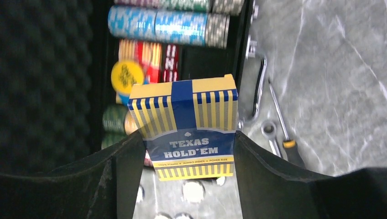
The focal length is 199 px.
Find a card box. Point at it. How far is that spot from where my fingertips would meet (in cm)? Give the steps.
Where the fingertips would meet: at (189, 133), depth ≈ 14.9 cm
Card box: at (182, 114), depth ≈ 12.2 cm
Forward = object depth - fingertip depth = 12.2 - 14.9 = -2.7 cm
Right of the fingertips ≈ -0.3 cm
Down from the fingertips ≈ -1.5 cm
Distance = √(forward² + right² + down²) = √((-2.7)² + (-0.3)² + (-1.5)²) = 3.1 cm
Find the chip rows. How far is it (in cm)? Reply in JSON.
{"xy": [169, 25], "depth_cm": 26.0}
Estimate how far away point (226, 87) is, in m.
0.119
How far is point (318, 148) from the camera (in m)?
0.300
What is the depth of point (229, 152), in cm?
14.7
